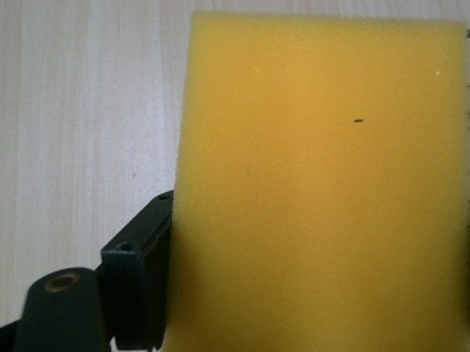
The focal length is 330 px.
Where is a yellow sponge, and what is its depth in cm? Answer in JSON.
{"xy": [320, 264], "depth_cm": 7.6}
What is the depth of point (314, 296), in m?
0.075
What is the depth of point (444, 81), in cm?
7.4
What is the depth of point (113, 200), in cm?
17.4
